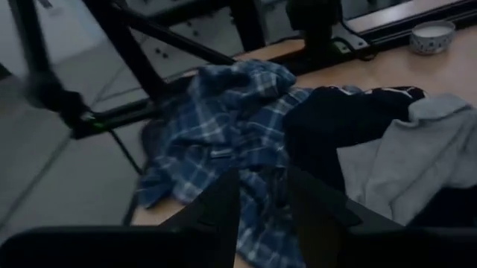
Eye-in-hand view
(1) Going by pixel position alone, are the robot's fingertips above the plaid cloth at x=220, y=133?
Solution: No.
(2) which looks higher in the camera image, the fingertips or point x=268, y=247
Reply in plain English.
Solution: The fingertips are higher in the camera image.
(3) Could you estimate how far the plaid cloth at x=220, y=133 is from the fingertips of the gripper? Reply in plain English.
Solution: Close to 0.225 m.
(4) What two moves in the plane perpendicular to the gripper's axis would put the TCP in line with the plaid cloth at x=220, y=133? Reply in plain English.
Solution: It's 0.037 m left and 0.058 m down in the gripper's frame.
